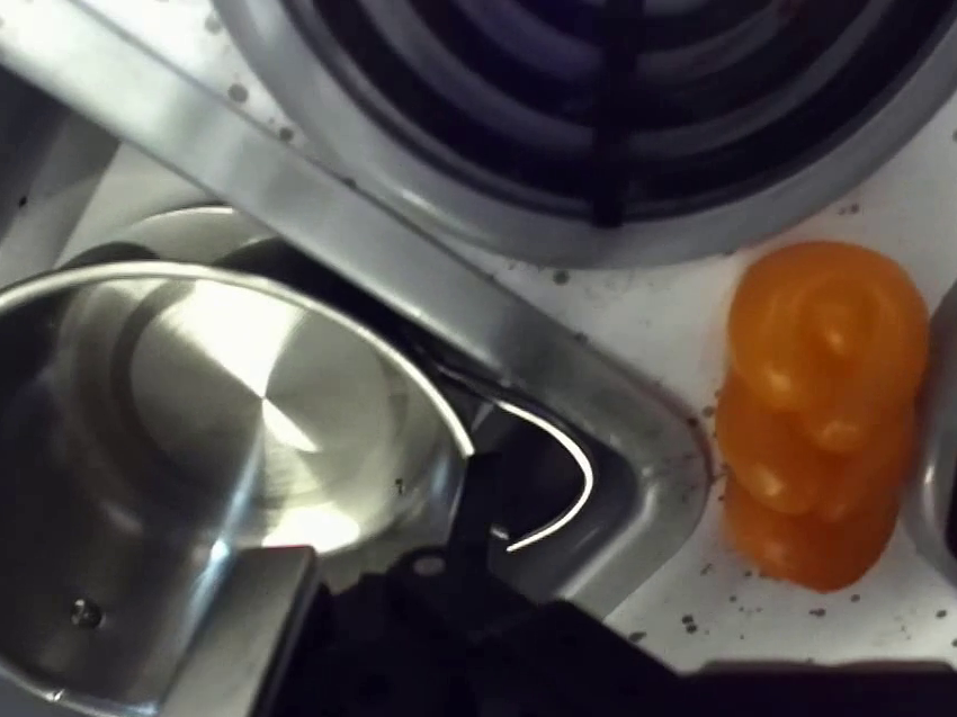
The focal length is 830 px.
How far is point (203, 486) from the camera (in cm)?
24.2
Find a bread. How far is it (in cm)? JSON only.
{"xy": [819, 415], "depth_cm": 14.7}
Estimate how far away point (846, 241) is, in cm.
15.3
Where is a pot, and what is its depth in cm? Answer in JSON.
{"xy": [176, 455], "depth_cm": 23.8}
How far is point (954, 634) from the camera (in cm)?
21.4
